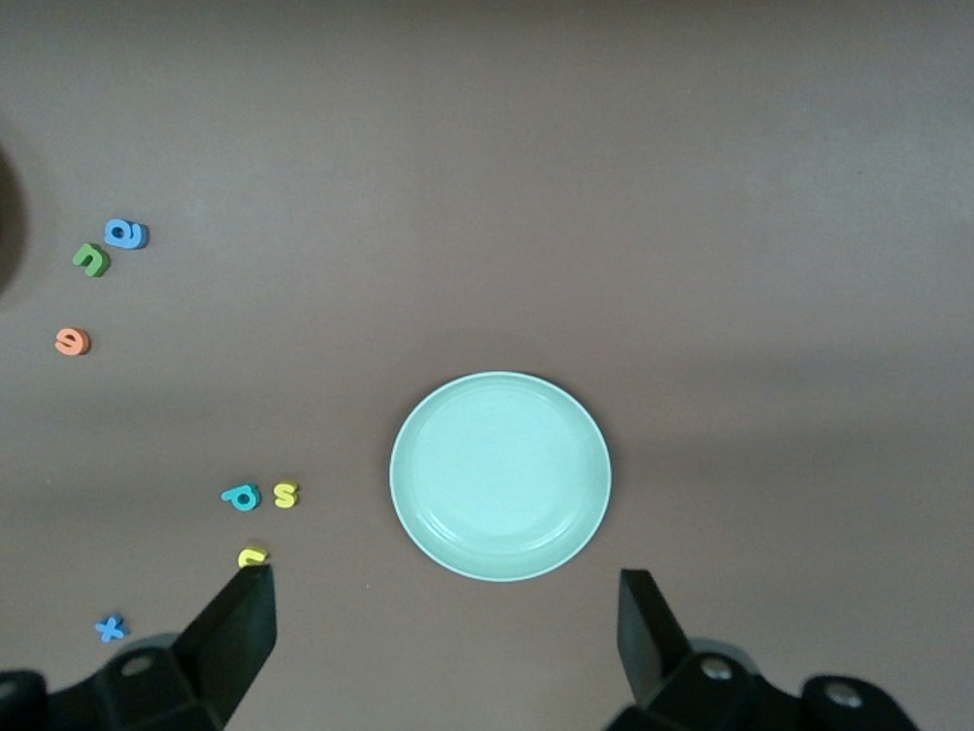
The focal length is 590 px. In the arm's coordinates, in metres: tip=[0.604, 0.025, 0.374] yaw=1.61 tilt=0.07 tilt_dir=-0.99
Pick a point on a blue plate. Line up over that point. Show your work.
Blue plate: pixel (498, 471)
Where the gripper would land: (497, 375)
Error right in the picture ≈ -0.001 m
Error up in the picture ≈ -0.094 m
Picture right, in the arm's axes = (cos(yaw), sin(yaw)) = (cos(1.61), sin(1.61)) = (-0.039, 0.999)
Picture up, in the arm's axes = (-sin(yaw), cos(yaw)) = (-0.999, -0.039)
Move = error right · picture right + error up · picture up = -0.001 · (-0.039, 0.999) + (-0.094) · (-0.999, -0.039) = (0.094, 0.003) m
Goal = tip + move = (0.604, 0.025) + (0.094, 0.003) = (0.698, 0.028) m
Distance to move = √(0.094² + 0.003²) = 0.094 m
Lined up before the move (within 0.02 m)? 0.094 ≥ 0.02, so no
